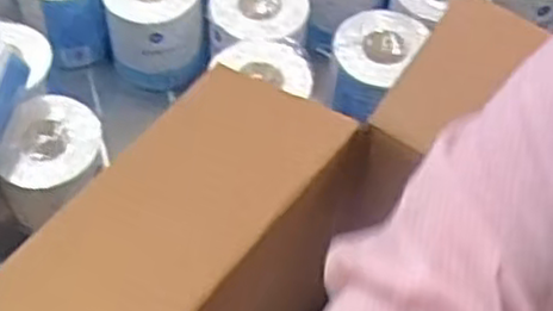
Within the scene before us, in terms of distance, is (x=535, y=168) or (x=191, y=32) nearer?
(x=535, y=168)

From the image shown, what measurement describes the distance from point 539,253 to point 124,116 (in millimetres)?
693

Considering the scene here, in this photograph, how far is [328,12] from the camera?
96.8cm

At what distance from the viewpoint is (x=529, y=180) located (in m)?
0.333

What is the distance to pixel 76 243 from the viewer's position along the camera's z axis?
1.516 ft

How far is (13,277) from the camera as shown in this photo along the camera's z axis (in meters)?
0.442

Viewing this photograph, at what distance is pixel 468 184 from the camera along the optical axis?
13.61 inches

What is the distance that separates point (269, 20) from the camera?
871mm

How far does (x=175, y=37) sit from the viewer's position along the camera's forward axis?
2.888ft

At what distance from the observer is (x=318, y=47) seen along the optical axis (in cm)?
100.1

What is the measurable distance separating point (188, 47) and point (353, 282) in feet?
1.897

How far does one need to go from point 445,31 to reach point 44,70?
466 millimetres

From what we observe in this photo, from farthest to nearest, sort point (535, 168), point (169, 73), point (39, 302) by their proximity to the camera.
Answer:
1. point (169, 73)
2. point (39, 302)
3. point (535, 168)

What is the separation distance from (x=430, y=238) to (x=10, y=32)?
59.1cm

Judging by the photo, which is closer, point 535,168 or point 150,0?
point 535,168

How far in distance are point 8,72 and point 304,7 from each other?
1.009 feet

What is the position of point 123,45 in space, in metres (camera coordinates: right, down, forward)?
(-0.160, -0.115, 0.888)

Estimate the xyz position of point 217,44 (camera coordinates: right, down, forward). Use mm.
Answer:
(-60, -114, 875)

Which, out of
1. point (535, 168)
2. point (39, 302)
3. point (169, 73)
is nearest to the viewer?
point (535, 168)

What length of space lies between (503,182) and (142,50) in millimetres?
608

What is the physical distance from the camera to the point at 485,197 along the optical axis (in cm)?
33.9

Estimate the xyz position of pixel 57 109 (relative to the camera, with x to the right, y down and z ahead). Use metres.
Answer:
(-0.201, -0.043, 0.779)
